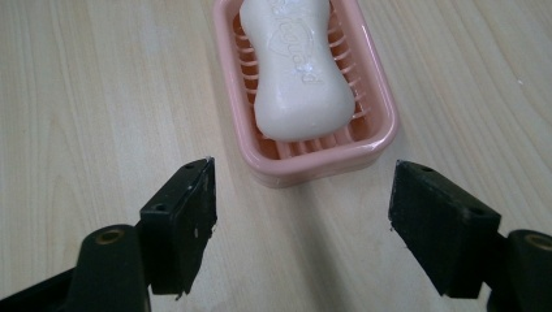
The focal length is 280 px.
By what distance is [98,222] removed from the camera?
17.2 centimetres

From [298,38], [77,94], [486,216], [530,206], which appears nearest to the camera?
[486,216]

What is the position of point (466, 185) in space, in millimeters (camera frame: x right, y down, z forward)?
(113, 18, 166)

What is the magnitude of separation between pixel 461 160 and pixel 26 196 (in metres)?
0.272

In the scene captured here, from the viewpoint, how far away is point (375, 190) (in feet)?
0.551

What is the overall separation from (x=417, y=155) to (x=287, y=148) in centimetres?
8.3

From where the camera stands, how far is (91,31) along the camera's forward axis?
0.209 m

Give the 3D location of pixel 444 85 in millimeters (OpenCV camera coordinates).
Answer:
(110, -46, 182)

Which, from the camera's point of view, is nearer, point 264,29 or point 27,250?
point 264,29

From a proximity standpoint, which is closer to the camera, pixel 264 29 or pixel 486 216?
pixel 486 216

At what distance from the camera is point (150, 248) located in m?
0.068

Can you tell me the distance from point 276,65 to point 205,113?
6.8cm

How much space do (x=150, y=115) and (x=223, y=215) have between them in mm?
84

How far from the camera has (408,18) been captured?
19.6 centimetres

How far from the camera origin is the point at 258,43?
14.8 centimetres

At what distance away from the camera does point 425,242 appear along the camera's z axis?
8.1 cm

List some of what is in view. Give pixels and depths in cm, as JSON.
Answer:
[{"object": "pink soap dish", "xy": [376, 131], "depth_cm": 15.0}]

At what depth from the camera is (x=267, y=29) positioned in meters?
0.145
